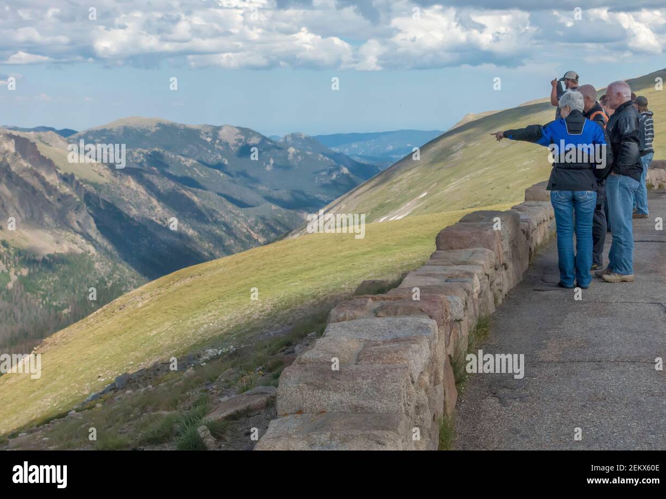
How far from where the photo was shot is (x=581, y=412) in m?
7.66

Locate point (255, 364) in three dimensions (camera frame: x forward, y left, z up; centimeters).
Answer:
(1659, 182, -271)

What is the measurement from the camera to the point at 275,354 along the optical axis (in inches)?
672

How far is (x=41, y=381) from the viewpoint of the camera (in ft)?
170

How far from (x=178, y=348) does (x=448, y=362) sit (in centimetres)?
2489

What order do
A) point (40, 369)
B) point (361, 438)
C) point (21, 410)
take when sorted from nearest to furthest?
point (361, 438), point (21, 410), point (40, 369)

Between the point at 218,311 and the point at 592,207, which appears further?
the point at 218,311

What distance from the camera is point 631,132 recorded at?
12.0m

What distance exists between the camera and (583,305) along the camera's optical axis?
12.0 m

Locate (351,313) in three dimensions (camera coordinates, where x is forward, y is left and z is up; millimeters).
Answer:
(8601, -231, -784)

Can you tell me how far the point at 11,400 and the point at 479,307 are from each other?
50.9 m

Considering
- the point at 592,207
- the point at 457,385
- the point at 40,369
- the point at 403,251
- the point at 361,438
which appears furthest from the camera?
the point at 40,369

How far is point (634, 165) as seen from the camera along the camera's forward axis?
12423 mm

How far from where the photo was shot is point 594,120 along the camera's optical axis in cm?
1300

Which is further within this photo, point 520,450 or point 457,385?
point 457,385

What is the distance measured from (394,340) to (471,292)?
3.35 meters

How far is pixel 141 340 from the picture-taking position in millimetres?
40172

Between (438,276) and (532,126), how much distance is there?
3.44 metres

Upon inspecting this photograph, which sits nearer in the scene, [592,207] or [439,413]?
[439,413]

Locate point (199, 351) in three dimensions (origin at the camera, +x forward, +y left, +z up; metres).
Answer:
(27.07, 5.14, -3.94)

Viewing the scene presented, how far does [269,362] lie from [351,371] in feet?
30.4
